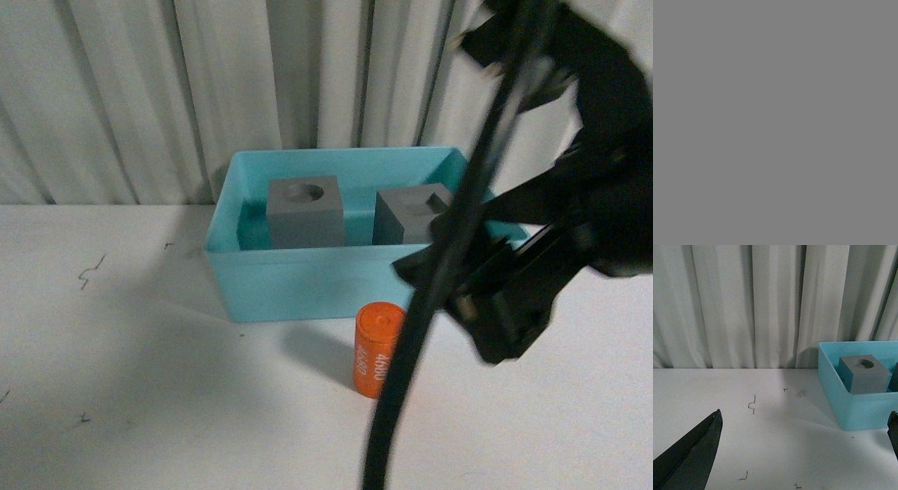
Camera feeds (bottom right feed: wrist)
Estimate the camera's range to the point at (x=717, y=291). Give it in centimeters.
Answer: 50.4 centimeters
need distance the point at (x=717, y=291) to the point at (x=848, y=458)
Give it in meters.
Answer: 0.470 meters
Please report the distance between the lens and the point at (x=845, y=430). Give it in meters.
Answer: 0.422 meters
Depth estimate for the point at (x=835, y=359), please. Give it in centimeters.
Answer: 58.7 centimeters
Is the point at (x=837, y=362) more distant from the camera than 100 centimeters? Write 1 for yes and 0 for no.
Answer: 0
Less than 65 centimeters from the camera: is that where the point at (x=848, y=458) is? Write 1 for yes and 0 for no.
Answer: 1
